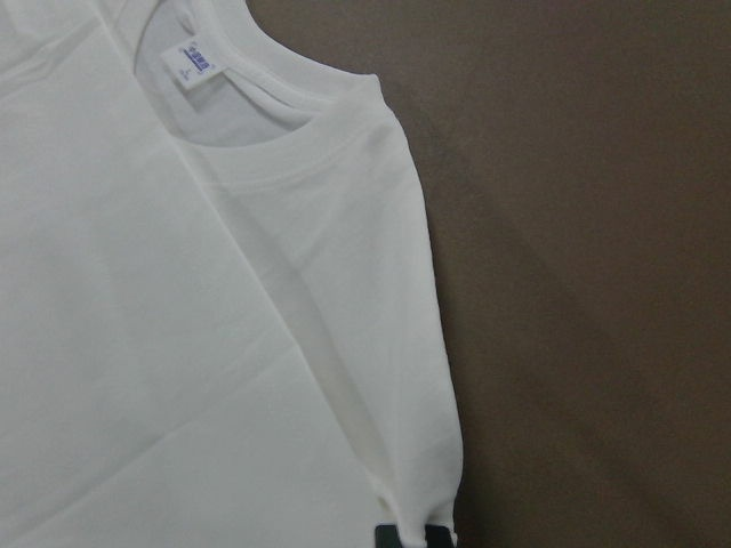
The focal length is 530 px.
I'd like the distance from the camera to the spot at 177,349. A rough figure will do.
~23 cm

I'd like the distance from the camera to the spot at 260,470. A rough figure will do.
~20 cm

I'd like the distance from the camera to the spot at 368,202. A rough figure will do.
~23 cm

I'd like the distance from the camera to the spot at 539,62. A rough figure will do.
~24 cm

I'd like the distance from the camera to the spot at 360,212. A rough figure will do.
~23 cm

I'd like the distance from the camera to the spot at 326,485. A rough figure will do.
~20 cm

